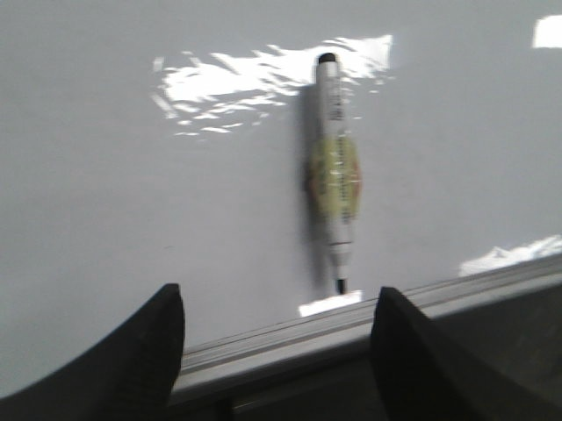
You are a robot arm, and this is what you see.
With depth held fixed, what translation aligns the gripper with the marker in centimeters? Answer in JSON. Positive means right and up.
Answer:
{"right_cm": 3.1, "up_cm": 0.3}
How far forward must the end effector still travel before its fingertips draw even with the marker in centimeters? Answer in JSON.
Answer:
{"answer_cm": 12.8}
